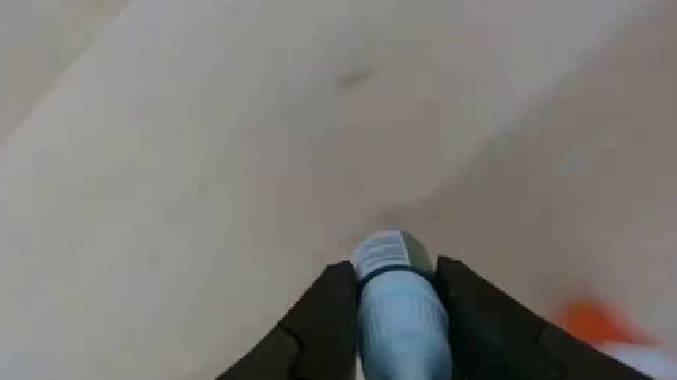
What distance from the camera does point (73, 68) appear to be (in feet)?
0.451

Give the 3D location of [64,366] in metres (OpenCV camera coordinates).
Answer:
(-0.087, 0.056, 0.162)

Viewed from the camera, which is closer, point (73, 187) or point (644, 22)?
point (644, 22)

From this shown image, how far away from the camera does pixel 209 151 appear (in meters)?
0.141

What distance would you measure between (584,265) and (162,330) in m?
0.125

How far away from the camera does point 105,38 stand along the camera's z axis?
0.135 m

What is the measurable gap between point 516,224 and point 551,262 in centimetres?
1.5

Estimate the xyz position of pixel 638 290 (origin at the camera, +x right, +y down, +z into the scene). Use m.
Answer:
(0.084, 0.028, 0.143)

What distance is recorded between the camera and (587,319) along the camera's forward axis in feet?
0.478

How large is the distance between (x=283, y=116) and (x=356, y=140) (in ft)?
0.067

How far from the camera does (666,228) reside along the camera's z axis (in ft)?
0.453

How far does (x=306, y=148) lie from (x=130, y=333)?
0.263 feet

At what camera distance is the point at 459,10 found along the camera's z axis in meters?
0.127

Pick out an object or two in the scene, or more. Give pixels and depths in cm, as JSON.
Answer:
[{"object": "blue bottle", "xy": [397, 320], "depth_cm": 8.2}]

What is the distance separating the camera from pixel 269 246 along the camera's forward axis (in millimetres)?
147

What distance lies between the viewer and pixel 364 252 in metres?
0.110

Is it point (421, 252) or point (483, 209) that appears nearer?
point (421, 252)
